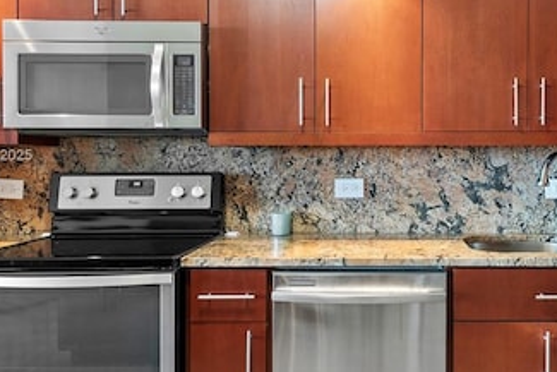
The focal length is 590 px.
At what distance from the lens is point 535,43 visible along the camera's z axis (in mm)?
2336

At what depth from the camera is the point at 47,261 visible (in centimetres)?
220

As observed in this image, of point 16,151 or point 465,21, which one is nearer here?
point 465,21

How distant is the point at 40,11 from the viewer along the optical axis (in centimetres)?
260

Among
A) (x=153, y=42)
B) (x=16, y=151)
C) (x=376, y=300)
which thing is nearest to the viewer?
(x=376, y=300)

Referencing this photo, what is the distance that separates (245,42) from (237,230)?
882 mm

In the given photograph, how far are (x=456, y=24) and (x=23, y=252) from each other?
1927 millimetres

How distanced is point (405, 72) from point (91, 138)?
1507mm

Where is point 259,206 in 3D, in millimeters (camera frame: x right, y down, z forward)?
(-78, 94, 2831)

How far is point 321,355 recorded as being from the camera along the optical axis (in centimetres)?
213

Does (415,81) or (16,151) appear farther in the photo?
(16,151)

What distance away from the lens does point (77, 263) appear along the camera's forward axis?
7.18 feet

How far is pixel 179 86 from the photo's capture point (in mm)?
2462

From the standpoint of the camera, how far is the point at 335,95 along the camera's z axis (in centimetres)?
247

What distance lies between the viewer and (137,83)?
249 cm

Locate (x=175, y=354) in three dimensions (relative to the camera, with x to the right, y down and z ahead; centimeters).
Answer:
(-34, 58, 215)

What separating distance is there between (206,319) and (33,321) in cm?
59

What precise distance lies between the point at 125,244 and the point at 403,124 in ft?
4.15

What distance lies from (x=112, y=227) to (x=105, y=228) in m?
0.03

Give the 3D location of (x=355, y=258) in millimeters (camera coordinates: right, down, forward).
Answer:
(279, 255, 2100)

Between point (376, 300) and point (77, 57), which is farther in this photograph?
point (77, 57)

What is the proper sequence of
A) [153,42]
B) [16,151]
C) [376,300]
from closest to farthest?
[376,300] → [153,42] → [16,151]

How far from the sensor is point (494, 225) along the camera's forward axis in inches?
105
